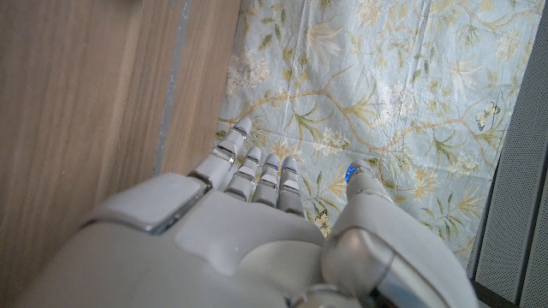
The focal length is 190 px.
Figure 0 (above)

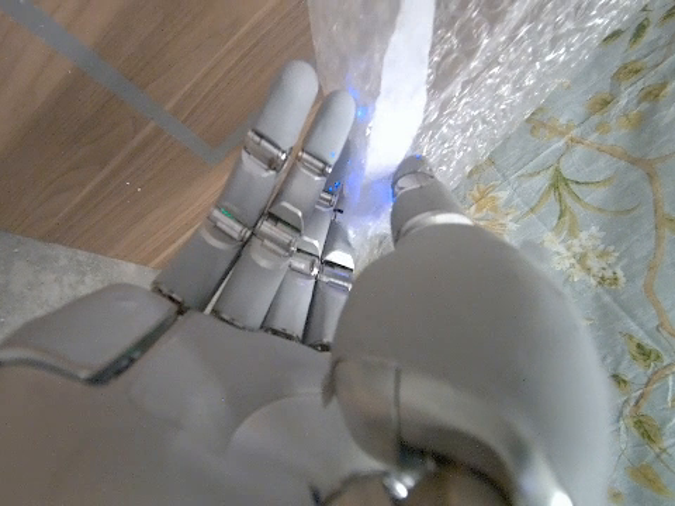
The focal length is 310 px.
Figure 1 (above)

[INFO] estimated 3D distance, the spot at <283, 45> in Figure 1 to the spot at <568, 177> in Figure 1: 17.7 inches
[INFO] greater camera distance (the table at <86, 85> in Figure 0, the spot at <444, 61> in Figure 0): The spot at <444, 61> in Figure 0
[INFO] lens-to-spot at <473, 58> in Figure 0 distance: 21.5 inches
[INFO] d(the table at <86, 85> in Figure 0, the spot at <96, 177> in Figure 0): 2.7 inches
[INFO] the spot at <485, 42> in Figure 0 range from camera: 21.3 inches
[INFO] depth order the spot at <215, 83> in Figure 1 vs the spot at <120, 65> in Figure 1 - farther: The spot at <215, 83> in Figure 1
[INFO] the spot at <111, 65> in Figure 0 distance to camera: 6.1 inches
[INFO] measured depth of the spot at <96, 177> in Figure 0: 6.3 inches
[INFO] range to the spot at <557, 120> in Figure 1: 21.1 inches
